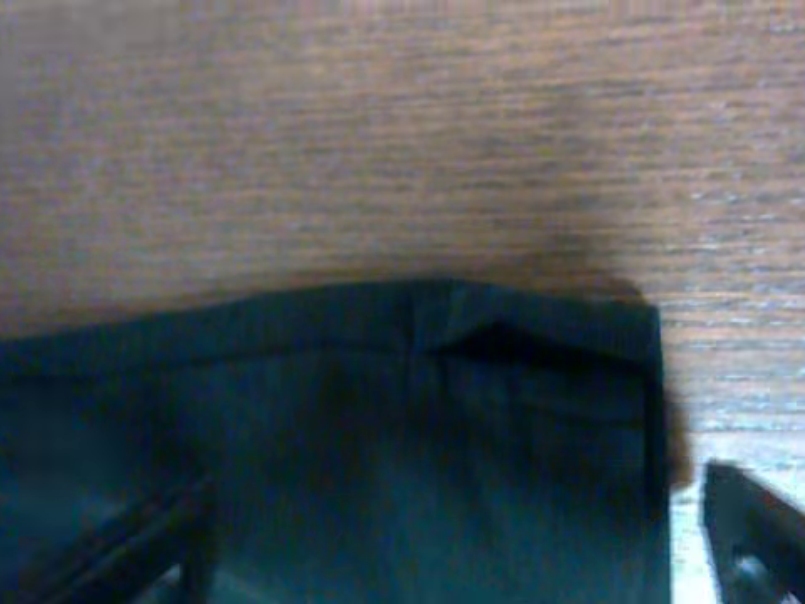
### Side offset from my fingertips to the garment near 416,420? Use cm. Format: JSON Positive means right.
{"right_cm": -0.5}

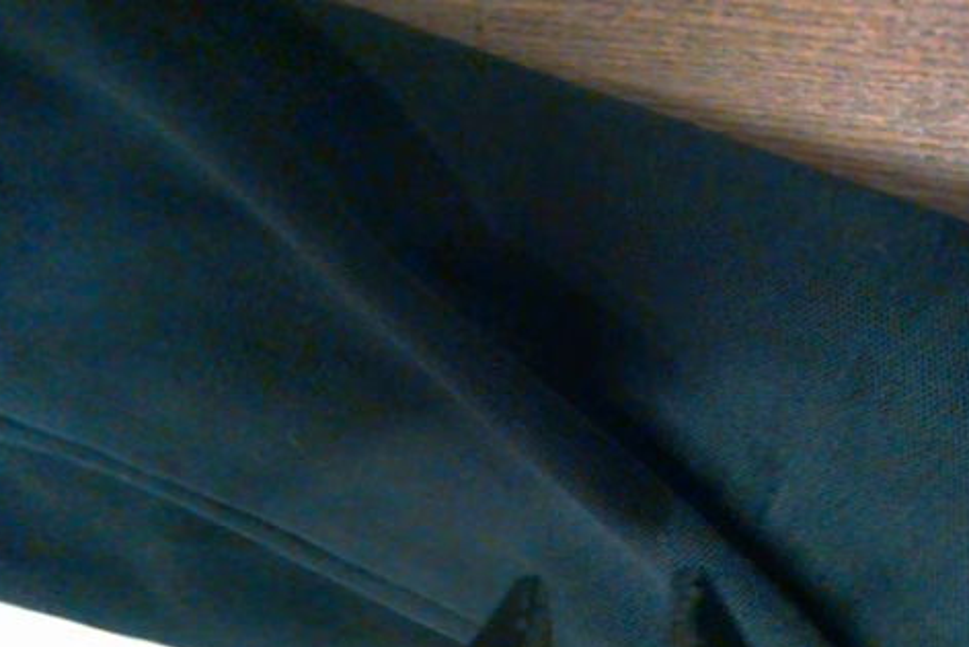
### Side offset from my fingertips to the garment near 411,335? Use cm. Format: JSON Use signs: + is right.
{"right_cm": -3.6}

